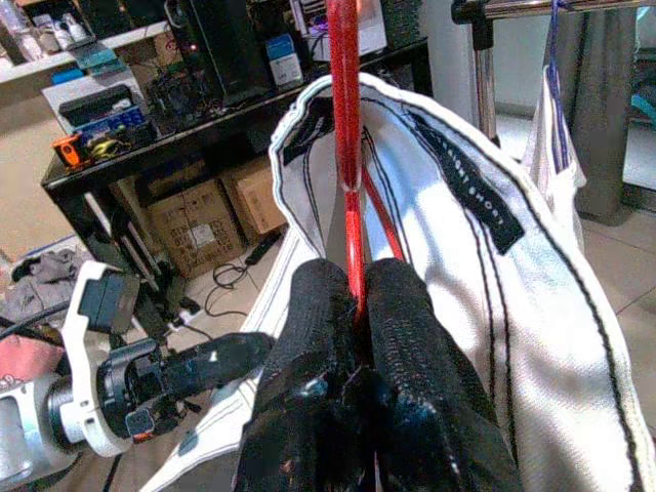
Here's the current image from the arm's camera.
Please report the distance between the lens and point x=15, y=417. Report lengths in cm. 25.2 cm
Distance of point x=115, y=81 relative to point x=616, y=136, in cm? 153.0 cm
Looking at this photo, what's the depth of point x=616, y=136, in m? 1.104 m
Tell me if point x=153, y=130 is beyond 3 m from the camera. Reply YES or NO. NO
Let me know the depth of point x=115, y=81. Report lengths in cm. 137.0 cm
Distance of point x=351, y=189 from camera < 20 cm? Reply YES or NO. YES
